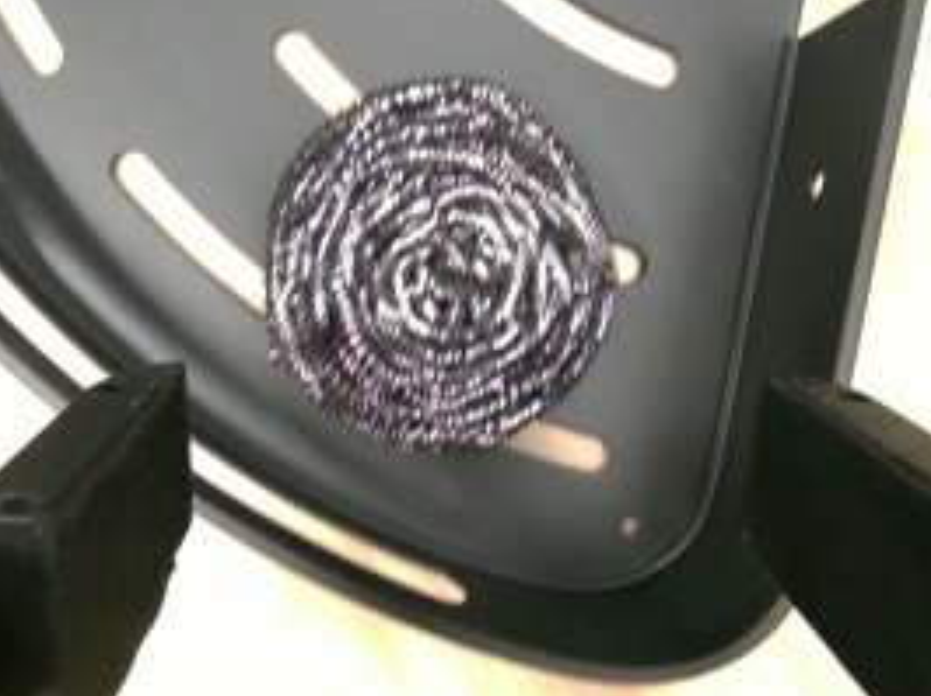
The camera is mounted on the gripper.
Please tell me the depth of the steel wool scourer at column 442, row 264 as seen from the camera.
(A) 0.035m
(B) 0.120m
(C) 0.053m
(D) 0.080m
B
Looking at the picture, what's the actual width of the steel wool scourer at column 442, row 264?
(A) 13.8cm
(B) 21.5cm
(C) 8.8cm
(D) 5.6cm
D
